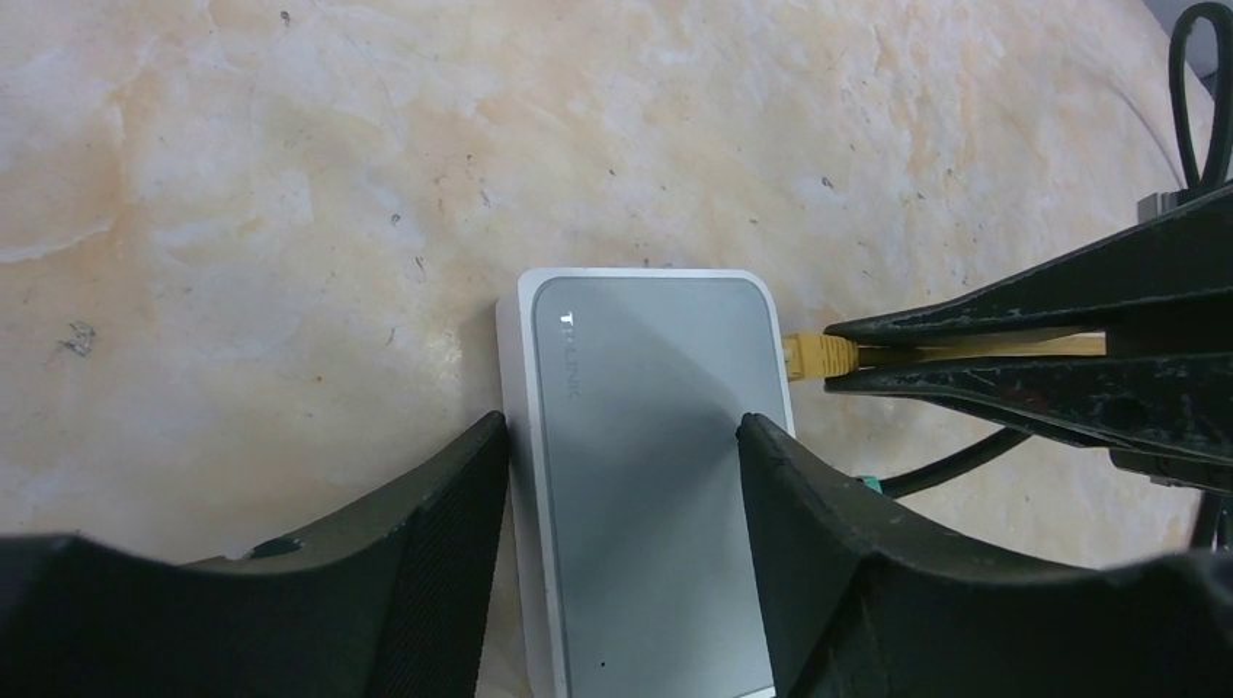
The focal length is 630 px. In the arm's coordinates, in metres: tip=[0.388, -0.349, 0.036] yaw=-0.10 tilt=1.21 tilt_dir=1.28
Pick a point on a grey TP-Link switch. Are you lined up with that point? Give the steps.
Grey TP-Link switch: at (641, 342)
Going straight down, the gripper lands at: (626, 430)
Offset right in the picture: about -0.001 m
Offset up in the picture: about 0.020 m
Picture right, in the arm's axes = (cos(yaw), sin(yaw)) = (cos(-0.10), sin(-0.10)) = (0.995, -0.100)
Picture up, in the arm's axes = (-sin(yaw), cos(yaw)) = (0.100, 0.995)
Move = offset right * picture right + offset up * picture up = -0.001 * (0.995, -0.100) + 0.020 * (0.100, 0.995) = (0.001, 0.020) m
Target = tip + move = (0.388, -0.349) + (0.001, 0.020) = (0.389, -0.329) m
Length of the move = sqrt(0.001^2 + 0.020^2) = 0.02002 m
Lined up (within 0.02 m)? 0.02002 >= 0.02, so no
